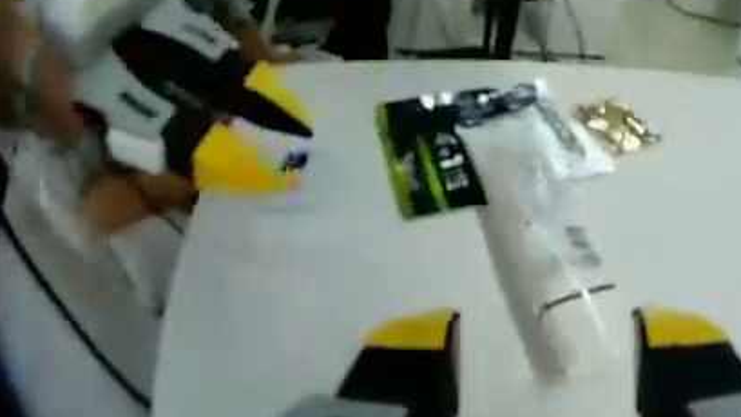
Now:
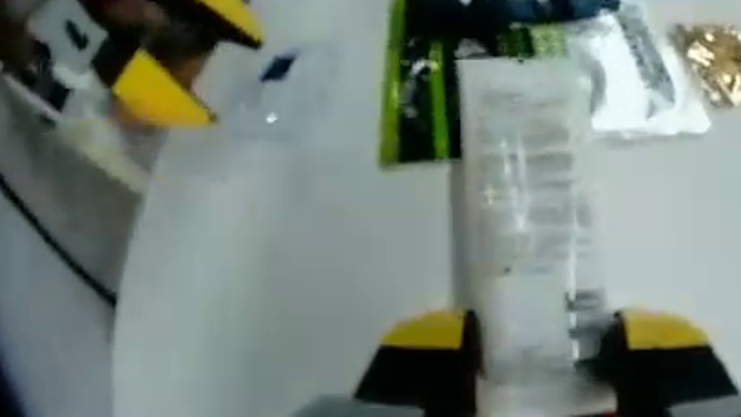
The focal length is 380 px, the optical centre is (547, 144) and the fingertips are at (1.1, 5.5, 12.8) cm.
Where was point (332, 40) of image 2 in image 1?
[333, 139]
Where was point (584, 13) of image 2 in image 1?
[514, 108]
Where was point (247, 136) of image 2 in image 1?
[274, 211]
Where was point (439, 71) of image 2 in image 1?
[427, 154]
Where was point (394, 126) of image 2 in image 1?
[403, 193]
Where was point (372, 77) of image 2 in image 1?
[374, 162]
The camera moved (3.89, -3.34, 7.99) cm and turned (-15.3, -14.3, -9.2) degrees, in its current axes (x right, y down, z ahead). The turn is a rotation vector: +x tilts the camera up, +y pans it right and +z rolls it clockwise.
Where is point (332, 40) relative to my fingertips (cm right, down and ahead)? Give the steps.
Match in image 1: (333, 139)
Lens distortion: significant, but it mostly cancels in the depth
Corrected for the turn = (333, 139) rotated by (15.3, 14.3, 9.2) degrees = (449, 15)
Shift in x = 449 - 332 = 117 px
Pixels from centre = 449 - 547 = -98 px
Depth = (focal length * move right - pixels from centre * move ahead) / shift = (380 * 3.89 - (-98) * 7.99) / 117 = (1478.2 - (-783.02)) / 117 = 2261.22 / 117 = 19.3 cm
Right of the camera ≈ -12.8 cm
Down from the camera ≈ -6.2 cm
Offset = (right, down, depth) - fingertips = (-12.8, -6.2, 19.3) - (1.1, 5.5, 12.8) = (-13.9, -11.7, 6.5) cm
Would the fingertips close on that exact spot? no
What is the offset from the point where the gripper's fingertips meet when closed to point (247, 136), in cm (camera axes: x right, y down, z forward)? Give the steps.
Match in image 1: (274, 211)
Lens distortion: too large to triangulate
Depth ≈ 15.0 cm
Right of the camera ≈ -15.4 cm
Down from the camera ≈ -0.4 cm
Offset = (right, down, depth) - fingertips = (-15.4, -0.4, 15.0) - (1.1, 5.5, 12.8) = (-16.5, -5.9, 2.2) cm
Would the fingertips close on that exact spot? no
